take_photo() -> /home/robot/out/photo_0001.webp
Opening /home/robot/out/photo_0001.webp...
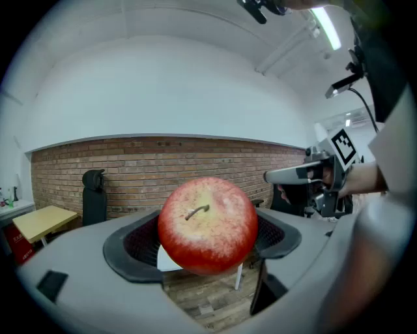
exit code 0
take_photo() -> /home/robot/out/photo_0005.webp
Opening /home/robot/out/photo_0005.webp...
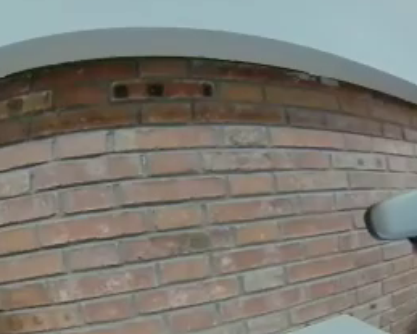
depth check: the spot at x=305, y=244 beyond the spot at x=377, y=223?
Yep
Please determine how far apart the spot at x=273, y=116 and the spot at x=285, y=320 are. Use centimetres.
About 51.8 centimeters
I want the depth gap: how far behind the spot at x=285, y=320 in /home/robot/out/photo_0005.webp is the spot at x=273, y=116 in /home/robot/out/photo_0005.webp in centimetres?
About 12.3 centimeters
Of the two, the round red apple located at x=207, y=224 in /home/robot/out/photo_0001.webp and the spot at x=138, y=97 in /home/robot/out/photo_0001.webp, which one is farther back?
The spot at x=138, y=97 in /home/robot/out/photo_0001.webp
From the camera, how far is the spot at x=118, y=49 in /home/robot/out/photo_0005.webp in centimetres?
About 50.1 centimeters
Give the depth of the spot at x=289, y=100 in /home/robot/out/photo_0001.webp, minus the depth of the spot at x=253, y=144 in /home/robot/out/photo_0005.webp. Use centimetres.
85.5 centimeters
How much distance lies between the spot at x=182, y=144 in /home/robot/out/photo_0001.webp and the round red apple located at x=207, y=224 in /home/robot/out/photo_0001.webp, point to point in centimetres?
About 89.7 centimeters
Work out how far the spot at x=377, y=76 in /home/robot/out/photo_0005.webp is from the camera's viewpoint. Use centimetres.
About 60.4 centimeters
